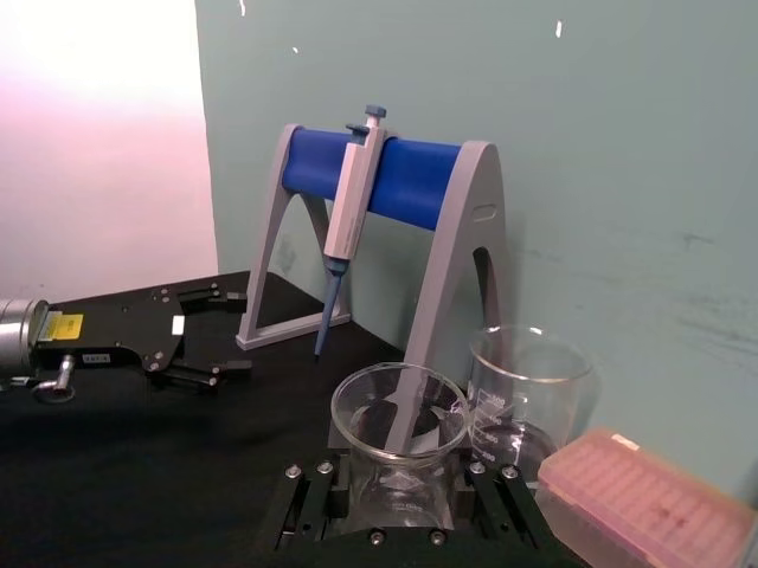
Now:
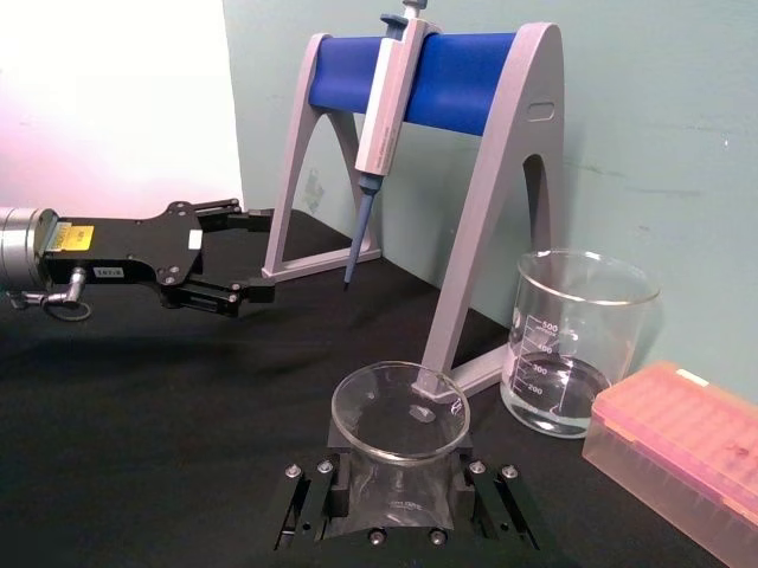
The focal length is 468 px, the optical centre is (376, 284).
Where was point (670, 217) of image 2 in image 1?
[600, 298]
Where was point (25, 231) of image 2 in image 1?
[20, 323]
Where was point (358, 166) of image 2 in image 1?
[327, 250]
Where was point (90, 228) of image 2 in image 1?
[80, 317]
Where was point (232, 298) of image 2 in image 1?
[212, 382]
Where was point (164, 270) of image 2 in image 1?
[149, 356]
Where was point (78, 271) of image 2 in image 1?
[68, 359]
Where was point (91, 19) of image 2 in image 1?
[75, 94]
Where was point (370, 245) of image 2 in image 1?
[340, 310]
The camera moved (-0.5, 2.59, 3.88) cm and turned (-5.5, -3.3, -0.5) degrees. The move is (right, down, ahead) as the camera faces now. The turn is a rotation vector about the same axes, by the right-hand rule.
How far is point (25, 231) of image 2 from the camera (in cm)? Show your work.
Match in image 1: (20, 323)
Lens distortion: small
With the camera's turn undone = (20, 323) rotated by (5.5, 3.3, 0.5) degrees = (62, 274)
Disparity in y = 274 - 231 = 43 px
Pixels from centre = 274 - 284 = -10 px
Depth = (focal length * move down - pixels from centre * move ahead) / disparity = (468 * 2.59 - (-10) * 3.88) / 43 = (1212.12 - (-38.8)) / 43 = 1250.92 / 43 = 29.1 cm
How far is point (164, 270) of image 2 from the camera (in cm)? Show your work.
Match in image 1: (149, 356)
Lens distortion: small
With the camera's turn undone = (149, 356) rotated by (5.5, 3.3, 0.5) degrees = (183, 307)
Disparity in y = 307 - 270 = 37 px
Pixels from centre = 307 - 284 = 23 px
Depth = (focal length * move down - pixels from centre * move ahead) / disparity = (468 * 2.59 - 23 * 3.88) / 37 = (1212.12 - 89.24) / 37 = 1122.88 / 37 = 30.3 cm
